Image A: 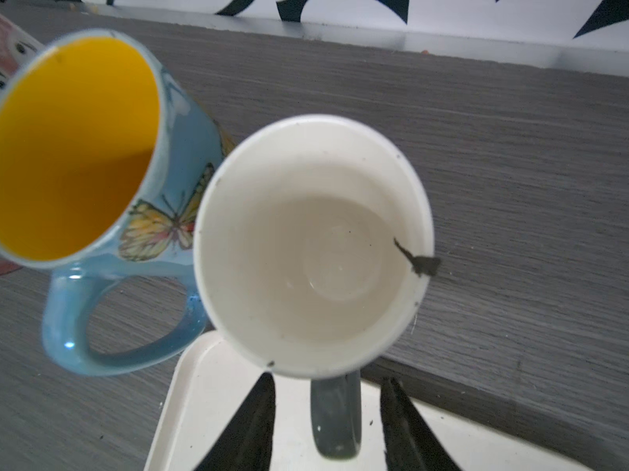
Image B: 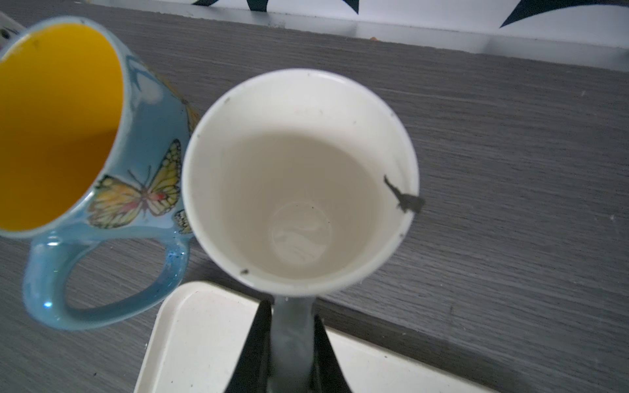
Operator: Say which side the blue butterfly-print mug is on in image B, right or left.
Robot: left
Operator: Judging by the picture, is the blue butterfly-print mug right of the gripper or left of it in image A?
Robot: left
